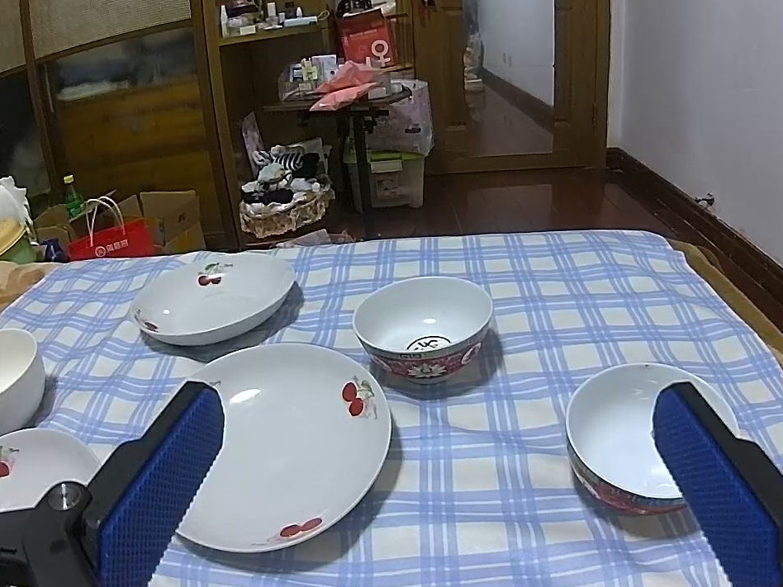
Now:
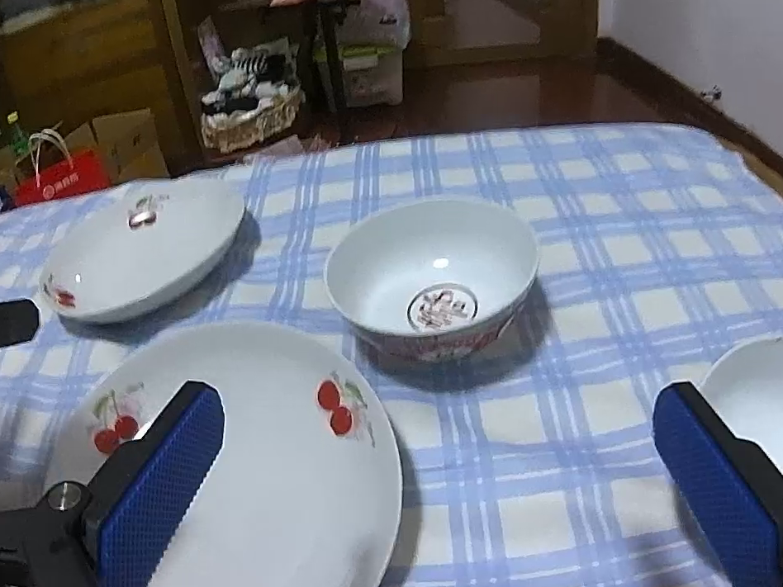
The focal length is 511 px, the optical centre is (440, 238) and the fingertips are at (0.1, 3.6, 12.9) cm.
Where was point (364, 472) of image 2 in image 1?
[367, 436]
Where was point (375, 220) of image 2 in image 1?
[386, 289]
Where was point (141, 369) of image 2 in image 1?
[210, 374]
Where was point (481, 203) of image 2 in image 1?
[463, 282]
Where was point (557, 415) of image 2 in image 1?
[498, 415]
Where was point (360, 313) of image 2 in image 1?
[373, 343]
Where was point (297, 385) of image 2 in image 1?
[327, 385]
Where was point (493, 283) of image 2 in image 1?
[462, 331]
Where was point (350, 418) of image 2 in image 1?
[362, 404]
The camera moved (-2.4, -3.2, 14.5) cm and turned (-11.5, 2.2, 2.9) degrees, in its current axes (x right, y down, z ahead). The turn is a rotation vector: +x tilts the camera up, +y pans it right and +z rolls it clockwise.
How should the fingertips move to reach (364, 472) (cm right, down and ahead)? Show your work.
Same point in image 1: (367, 436)
Lens distortion: large, but it has little effect on this depth
Without the rotation = (367, 436) rotated by (11.5, -2.2, -2.9) degrees = (359, 330)
Shift in y = 330 - 472 = -142 px
Pixels from centre = 330 - 238 = 92 px
Depth = (focal length * move down - pixels from centre * move ahead) / shift = (511 * (-3.2) - 92 * 14.5) / (-142) = (-1635.2 - 1334) / (-142) = -2969.2 / (-142) = 20.9 cm
Right of the camera ~ -3.4 cm
Down from the camera ~ 10.4 cm
From the fingertips = (right, down, depth) - fingertips = (-3.4, 10.4, 20.9) - (0.1, 3.6, 12.9) = (-3.5, 6.8, 8.0) cm
Between the fingers? no
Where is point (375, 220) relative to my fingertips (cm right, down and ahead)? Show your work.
Same point in image 1: (386, 289)
Lens distortion: small
Without the rotation = (386, 289) rotated by (11.5, -2.2, -2.9) degrees = (366, 189)
Shift in y = 189 - 220 = -31 px
Pixels from centre = 189 - 238 = -49 px
Depth = (focal length * move down - pixels from centre * move ahead) / shift = (511 * (-3.2) - (-49) * 14.5) / (-31) = (-1635.2 - (-710.5)) / (-31) = -924.7 / (-31) = 29.8 cm
Right of the camera = (x - centre x) * depth / focal length = (375 - 440) * 29.8 / 511 = -3.8 cm
Down from the camera = (y - centre y) * depth / focal length = (220 - 238) * 29.8 / 511 = -1.0 cm
From the fingertips = (right, down, depth) - fingertips = (-3.8, -1.0, 29.8) - (0.1, 3.6, 12.9) = (-3.9, -4.6, 16.9) cm
Between the fingers? no
